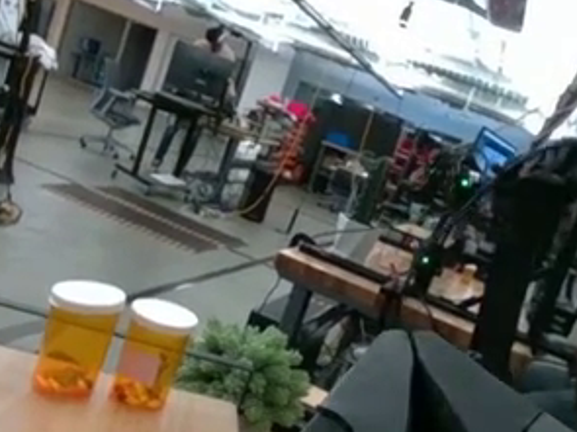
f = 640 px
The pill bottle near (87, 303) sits 15.7 in from the camera.
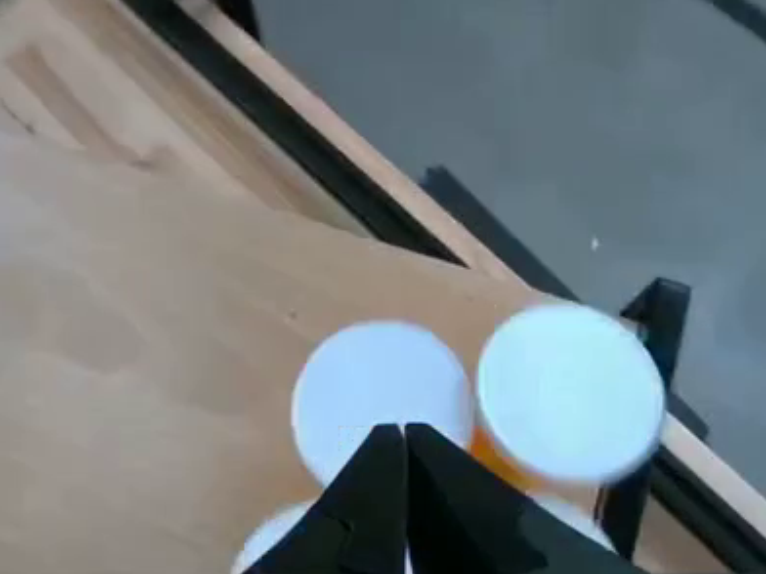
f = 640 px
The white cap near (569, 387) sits 5.9 in from the camera.
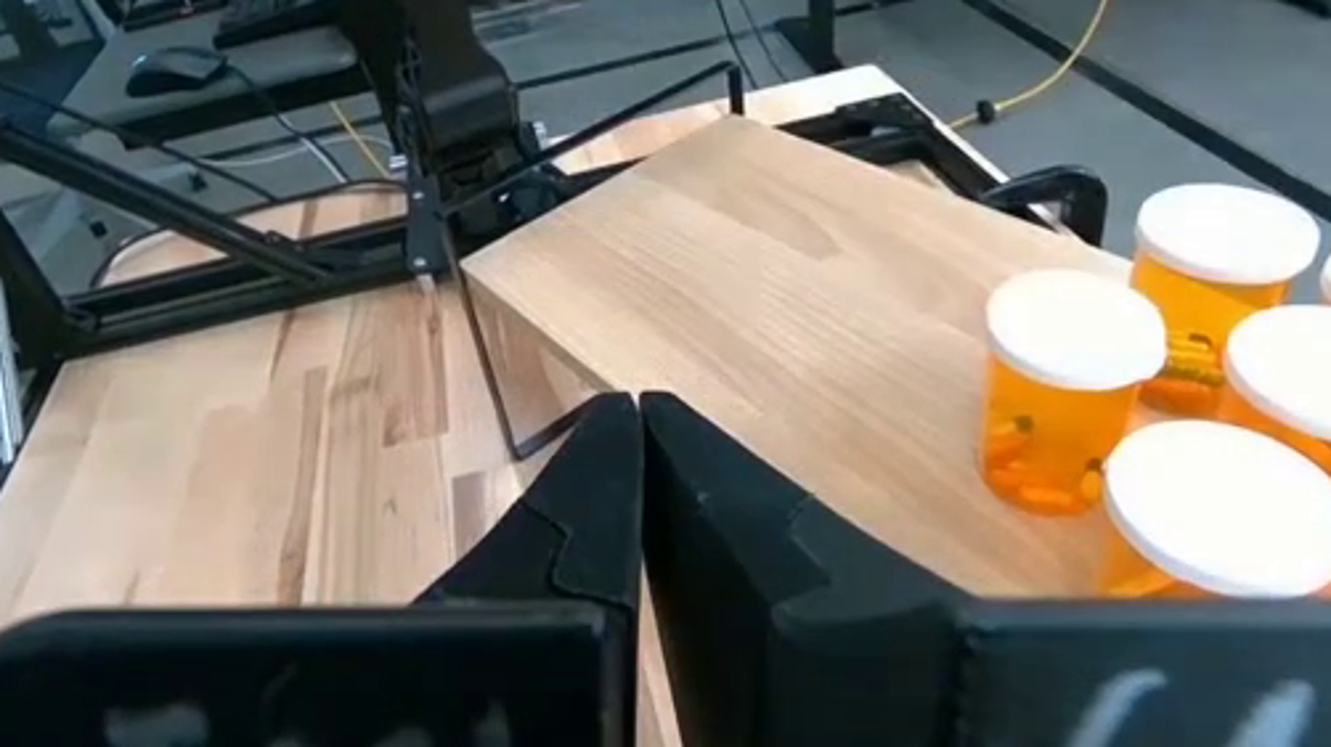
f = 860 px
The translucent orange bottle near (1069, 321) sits 9.6 in from the camera.
